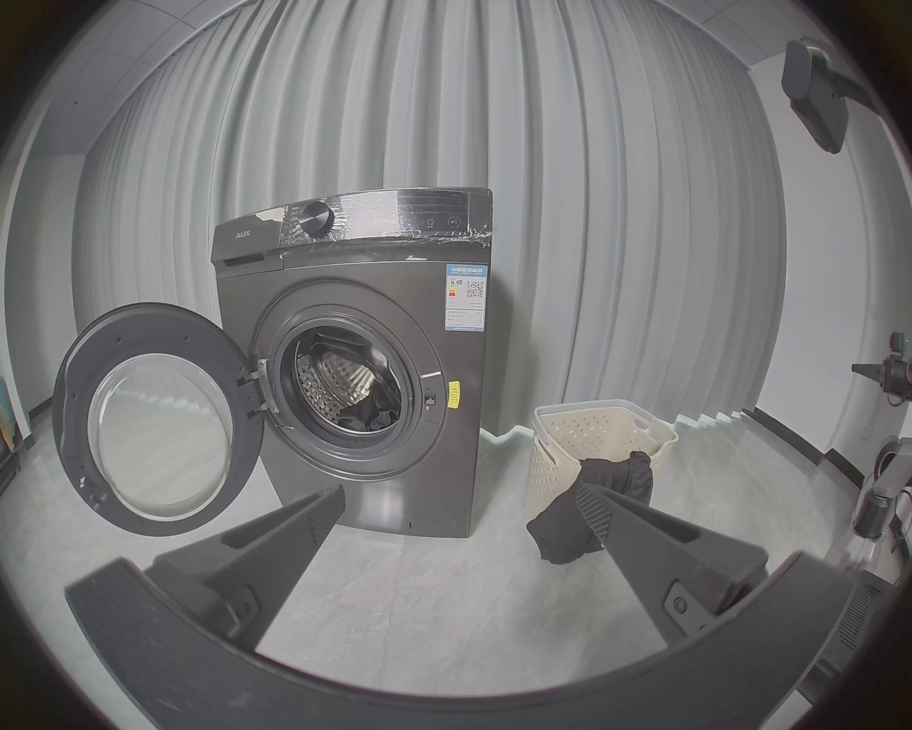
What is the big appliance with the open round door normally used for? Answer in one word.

Laundry

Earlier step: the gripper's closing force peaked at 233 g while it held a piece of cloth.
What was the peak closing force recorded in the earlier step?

233 g

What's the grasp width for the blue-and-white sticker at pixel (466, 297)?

approx. 6.7 centimeters

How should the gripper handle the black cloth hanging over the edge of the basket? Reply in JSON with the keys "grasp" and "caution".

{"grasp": "pinch a bunched fold of the cloth between both fingers and lift it up", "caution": "avoid catching the rim and tipping the basket over"}

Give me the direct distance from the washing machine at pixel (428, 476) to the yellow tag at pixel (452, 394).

approx. 22.0 centimeters

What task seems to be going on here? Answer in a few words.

Moving laundry between basket and washer

